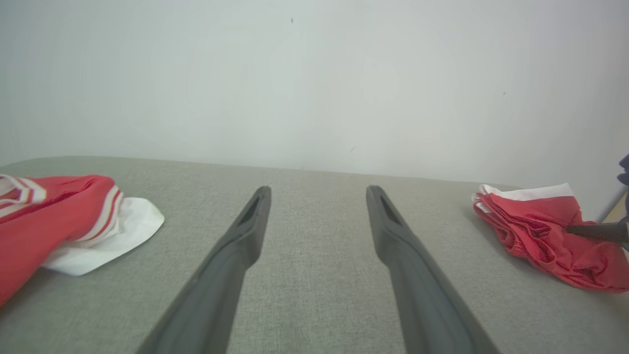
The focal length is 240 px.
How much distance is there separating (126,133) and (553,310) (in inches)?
28.92

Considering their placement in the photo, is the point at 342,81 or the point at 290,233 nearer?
the point at 290,233

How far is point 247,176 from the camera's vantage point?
0.371m

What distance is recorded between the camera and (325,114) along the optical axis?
552 millimetres

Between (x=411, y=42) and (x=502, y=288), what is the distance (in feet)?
1.639

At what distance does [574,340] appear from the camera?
20.9 cm

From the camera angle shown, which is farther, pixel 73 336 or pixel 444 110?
pixel 444 110

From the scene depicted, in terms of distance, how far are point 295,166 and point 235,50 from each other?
278 mm

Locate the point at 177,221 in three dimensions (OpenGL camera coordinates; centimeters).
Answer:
(-14.8, -3.6, -25.1)

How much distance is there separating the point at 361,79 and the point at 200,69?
1.102 ft

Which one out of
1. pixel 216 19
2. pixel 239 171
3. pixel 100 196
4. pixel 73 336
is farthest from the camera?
pixel 216 19

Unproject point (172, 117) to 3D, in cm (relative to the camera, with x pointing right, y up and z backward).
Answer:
(-30.3, 14.8, -49.4)

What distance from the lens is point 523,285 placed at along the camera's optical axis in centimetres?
25.6

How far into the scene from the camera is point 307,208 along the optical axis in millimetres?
310

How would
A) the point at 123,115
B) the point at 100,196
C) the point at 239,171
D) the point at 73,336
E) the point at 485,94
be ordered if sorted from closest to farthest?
1. the point at 73,336
2. the point at 100,196
3. the point at 239,171
4. the point at 123,115
5. the point at 485,94

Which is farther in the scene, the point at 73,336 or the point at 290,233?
the point at 290,233

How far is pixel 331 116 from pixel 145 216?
429mm

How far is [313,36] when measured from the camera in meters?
0.474

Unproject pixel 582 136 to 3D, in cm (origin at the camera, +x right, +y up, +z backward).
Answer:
(83.7, 16.4, -71.5)

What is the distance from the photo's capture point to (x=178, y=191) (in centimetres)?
30.2

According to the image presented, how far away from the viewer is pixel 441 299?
0.059m

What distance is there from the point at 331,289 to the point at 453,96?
0.591 m

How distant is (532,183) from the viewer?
76.4cm
